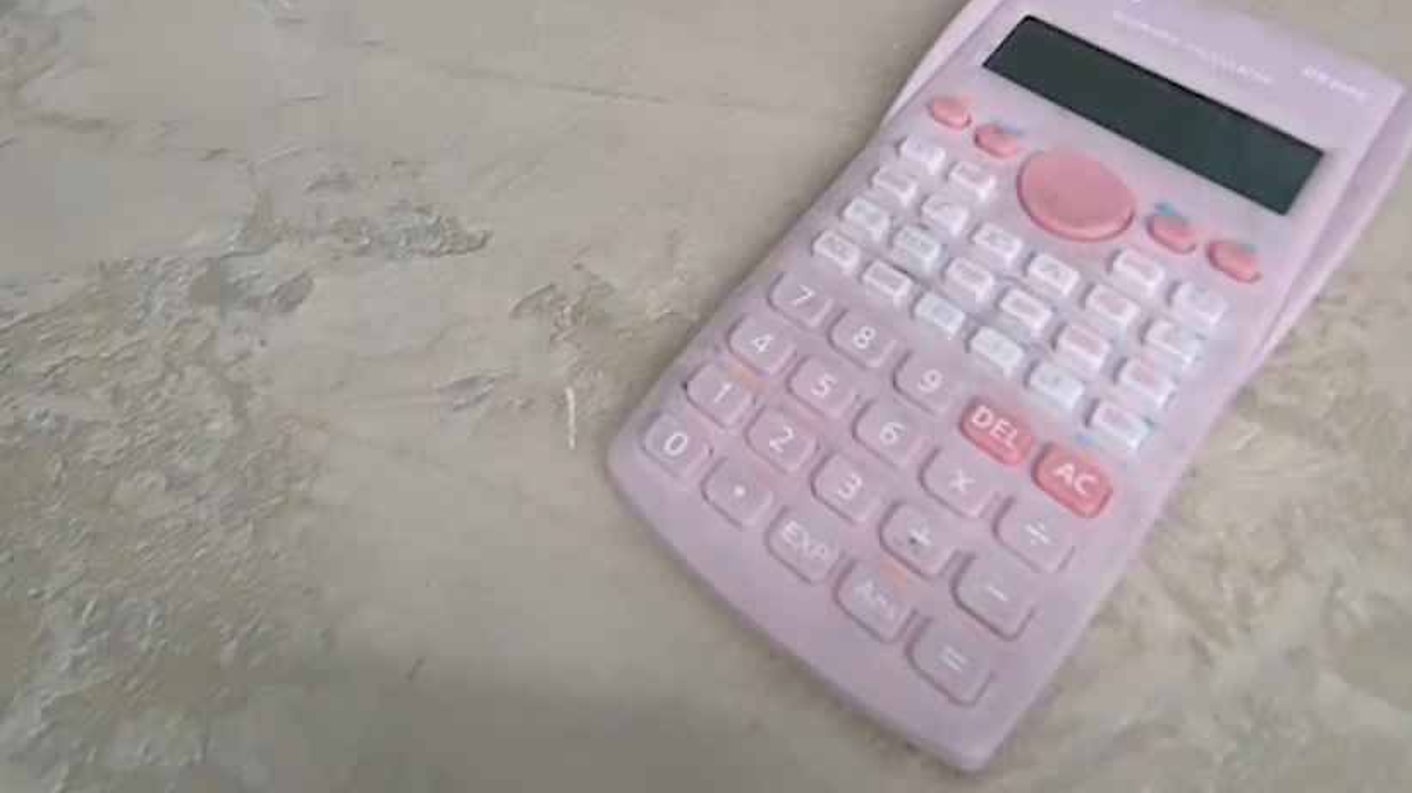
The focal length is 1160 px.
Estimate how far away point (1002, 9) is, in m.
0.241
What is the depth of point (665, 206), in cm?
23.3
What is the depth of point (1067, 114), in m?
0.221
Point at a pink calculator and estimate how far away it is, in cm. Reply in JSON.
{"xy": [926, 424], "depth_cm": 18.6}
